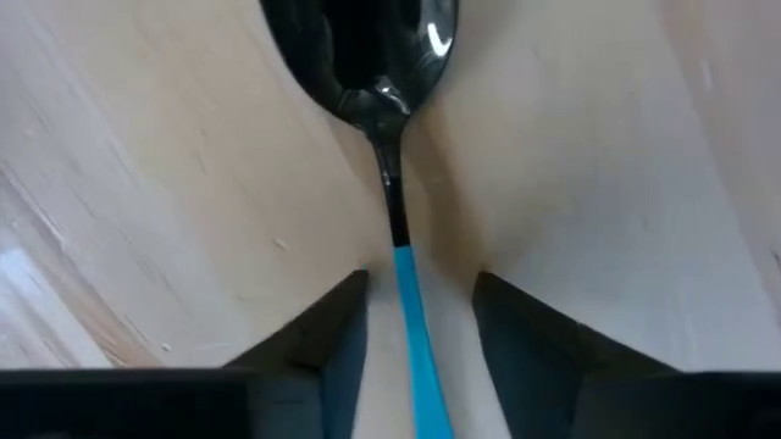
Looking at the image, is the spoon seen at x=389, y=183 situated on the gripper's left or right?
Left.

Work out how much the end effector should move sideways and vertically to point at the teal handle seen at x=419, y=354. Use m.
Left: 0.004 metres, then down: 0.010 metres.

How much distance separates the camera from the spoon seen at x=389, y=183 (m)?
Approximately 0.089 metres.

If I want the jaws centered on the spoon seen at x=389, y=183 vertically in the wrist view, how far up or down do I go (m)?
Up: 0.033 metres.

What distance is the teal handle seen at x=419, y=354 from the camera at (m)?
Approximately 0.100 metres.

